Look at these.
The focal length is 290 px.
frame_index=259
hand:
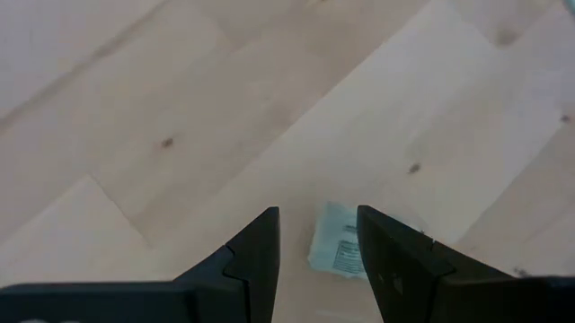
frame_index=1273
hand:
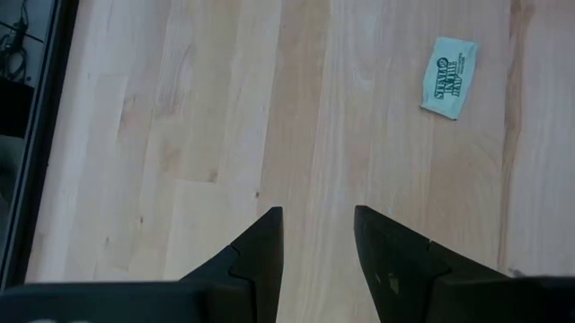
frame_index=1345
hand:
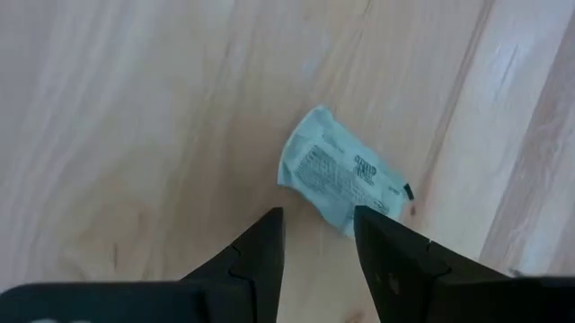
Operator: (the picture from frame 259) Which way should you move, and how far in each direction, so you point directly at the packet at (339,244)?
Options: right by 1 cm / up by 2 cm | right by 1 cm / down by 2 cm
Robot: right by 1 cm / down by 2 cm
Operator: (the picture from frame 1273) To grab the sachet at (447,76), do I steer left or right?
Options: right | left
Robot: right
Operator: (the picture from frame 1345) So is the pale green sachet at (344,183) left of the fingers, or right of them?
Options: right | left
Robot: right
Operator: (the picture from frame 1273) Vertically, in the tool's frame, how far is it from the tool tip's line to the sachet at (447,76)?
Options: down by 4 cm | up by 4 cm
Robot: up by 4 cm
